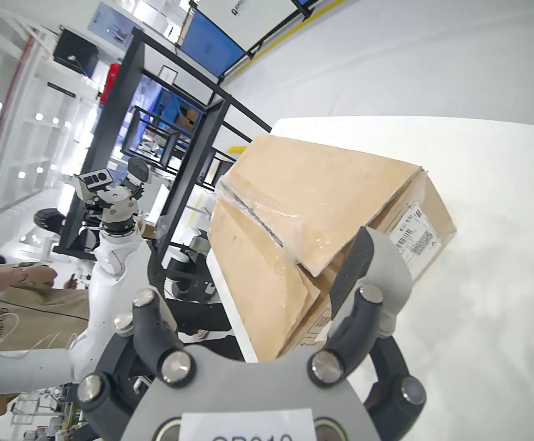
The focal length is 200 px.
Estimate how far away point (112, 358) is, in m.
0.07
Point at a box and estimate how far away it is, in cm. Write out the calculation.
Pixel: (292, 207)
Edge pixels: (221, 270), (431, 182)
Apparent size = √((431 − 221)² + (270 − 182)²) = 228 px
Actual size ≈ 29.7 cm
Distance from the camera = focal length × actual size / apparent size = 200 × 29.7 / 228 = 26.1 cm
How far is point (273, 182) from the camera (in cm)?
30.4
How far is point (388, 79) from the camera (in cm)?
110.9
